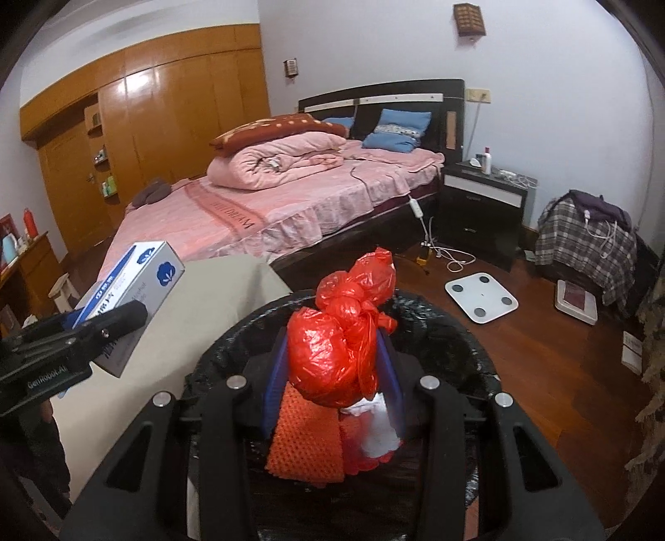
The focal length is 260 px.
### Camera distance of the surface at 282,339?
roughly 0.11 metres

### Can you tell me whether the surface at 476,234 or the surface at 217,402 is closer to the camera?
the surface at 217,402

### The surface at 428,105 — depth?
roughly 1.34 metres

